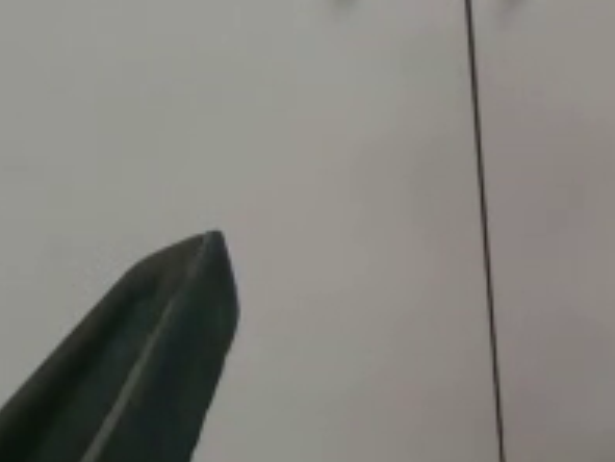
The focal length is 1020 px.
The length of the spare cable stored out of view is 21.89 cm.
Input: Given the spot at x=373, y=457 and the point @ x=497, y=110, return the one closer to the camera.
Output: point @ x=497, y=110
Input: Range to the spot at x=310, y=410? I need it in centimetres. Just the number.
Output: 66.6
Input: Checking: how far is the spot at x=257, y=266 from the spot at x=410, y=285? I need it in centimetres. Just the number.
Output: 8.7
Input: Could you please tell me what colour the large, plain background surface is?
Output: Light grey
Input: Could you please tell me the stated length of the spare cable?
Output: 21.89 cm
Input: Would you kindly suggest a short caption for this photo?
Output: Gripper fingertip before a pale surface
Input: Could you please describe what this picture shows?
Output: A dark, pointed gripper finger reaches in from the lower left in front of a plain, pale grey surface with a thin dark line running down its right side.
